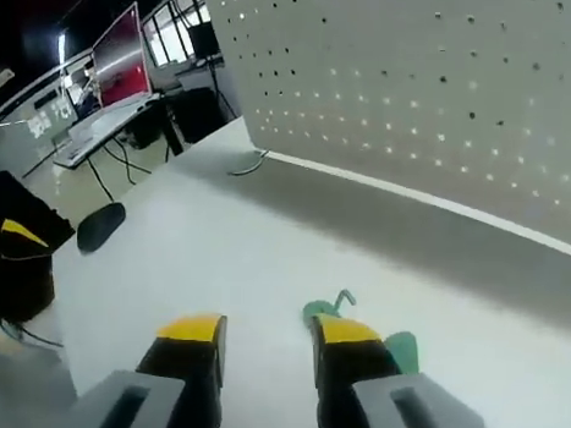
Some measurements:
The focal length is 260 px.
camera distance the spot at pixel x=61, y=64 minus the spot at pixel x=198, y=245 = 293.9 centimetres.
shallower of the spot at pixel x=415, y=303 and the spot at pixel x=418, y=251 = The spot at pixel x=415, y=303.
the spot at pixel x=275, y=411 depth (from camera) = 13.4 centimetres.
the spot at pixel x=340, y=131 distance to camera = 26.0 centimetres.
